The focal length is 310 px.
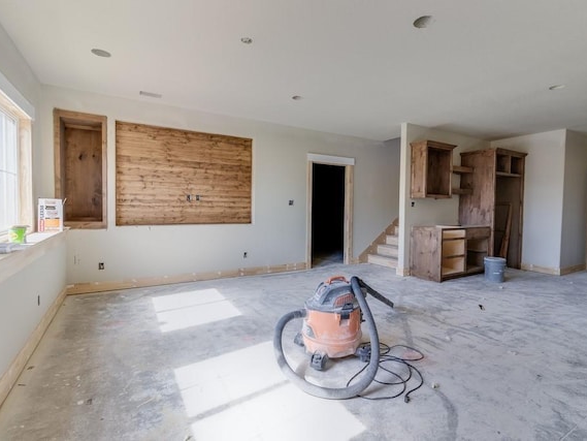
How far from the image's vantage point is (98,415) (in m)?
1.83

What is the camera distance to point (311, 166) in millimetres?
5902

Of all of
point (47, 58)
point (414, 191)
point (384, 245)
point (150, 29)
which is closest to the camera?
point (150, 29)

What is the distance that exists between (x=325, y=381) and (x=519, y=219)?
5.84 m

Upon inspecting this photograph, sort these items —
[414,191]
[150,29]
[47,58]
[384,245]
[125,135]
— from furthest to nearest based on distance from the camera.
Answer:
1. [384,245]
2. [414,191]
3. [125,135]
4. [47,58]
5. [150,29]

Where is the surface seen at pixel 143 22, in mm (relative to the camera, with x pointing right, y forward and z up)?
(-1169, 2485, 1554)

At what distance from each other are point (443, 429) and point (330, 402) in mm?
634

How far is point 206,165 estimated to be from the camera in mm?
5018

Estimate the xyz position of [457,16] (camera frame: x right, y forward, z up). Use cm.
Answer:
(122, 226, 151)

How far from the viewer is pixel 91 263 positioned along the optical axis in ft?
14.1

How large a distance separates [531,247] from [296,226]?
453 cm

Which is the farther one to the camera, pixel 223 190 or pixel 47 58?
pixel 223 190

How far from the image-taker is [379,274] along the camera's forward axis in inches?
217

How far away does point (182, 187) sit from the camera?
191 inches

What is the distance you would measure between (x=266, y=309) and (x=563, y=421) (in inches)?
106

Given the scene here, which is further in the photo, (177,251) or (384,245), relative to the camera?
(384,245)

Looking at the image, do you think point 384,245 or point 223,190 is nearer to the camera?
point 223,190

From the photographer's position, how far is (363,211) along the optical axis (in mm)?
6509

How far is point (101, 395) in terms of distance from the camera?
203cm

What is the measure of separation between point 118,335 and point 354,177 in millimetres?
4874

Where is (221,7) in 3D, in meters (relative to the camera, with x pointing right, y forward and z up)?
(-0.52, 2.27, 1.53)

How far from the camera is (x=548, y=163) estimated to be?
5587 mm

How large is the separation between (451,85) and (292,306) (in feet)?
10.6
